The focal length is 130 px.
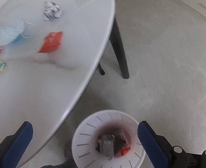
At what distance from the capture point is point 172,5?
1243 millimetres

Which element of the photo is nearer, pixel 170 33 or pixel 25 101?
pixel 25 101

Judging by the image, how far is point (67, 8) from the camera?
0.34 metres

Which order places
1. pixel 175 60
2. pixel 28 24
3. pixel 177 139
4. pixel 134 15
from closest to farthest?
1. pixel 28 24
2. pixel 177 139
3. pixel 175 60
4. pixel 134 15

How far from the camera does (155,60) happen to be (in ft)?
3.42

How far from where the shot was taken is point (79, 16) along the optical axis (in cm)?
30.9

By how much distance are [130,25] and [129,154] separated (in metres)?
1.19

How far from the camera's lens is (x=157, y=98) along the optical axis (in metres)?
0.93

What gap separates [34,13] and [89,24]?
10.77 inches

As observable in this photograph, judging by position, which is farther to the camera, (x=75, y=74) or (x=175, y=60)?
(x=175, y=60)

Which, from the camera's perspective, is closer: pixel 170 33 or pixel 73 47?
pixel 73 47

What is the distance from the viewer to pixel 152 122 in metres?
0.87

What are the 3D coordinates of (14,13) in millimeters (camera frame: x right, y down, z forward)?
(-427, -366, 456)

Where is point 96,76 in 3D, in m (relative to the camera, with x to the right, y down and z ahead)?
(-0.053, -0.062, 1.093)

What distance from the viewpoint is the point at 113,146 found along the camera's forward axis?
0.51 metres

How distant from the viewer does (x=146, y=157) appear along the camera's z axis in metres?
0.78

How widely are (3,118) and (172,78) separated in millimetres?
1112

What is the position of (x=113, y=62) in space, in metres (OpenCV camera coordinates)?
(0.097, -0.191, 1.112)

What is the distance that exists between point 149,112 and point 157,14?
1098 millimetres

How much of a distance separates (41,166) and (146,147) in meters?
1.22

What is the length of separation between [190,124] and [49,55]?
104.5 centimetres

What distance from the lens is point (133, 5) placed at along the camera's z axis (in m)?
1.35

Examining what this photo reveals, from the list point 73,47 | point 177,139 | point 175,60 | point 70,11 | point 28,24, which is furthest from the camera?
point 175,60
